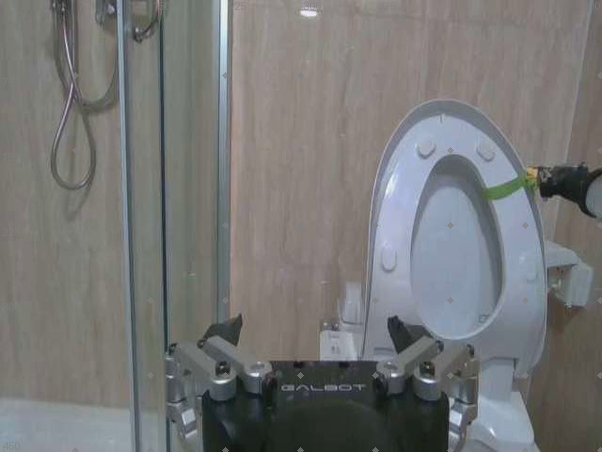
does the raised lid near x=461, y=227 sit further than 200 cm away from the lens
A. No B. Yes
A. No
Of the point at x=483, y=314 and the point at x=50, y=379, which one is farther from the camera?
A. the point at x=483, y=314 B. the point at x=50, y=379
B. the point at x=50, y=379
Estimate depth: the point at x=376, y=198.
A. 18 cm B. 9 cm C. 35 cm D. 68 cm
D. 68 cm
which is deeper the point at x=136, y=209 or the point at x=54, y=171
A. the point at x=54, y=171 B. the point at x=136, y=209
A. the point at x=54, y=171
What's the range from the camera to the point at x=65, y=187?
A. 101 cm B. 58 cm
A. 101 cm
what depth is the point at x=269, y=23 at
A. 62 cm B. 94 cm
B. 94 cm
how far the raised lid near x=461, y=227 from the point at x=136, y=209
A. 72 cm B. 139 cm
A. 72 cm
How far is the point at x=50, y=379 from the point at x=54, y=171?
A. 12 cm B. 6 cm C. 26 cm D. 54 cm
D. 54 cm
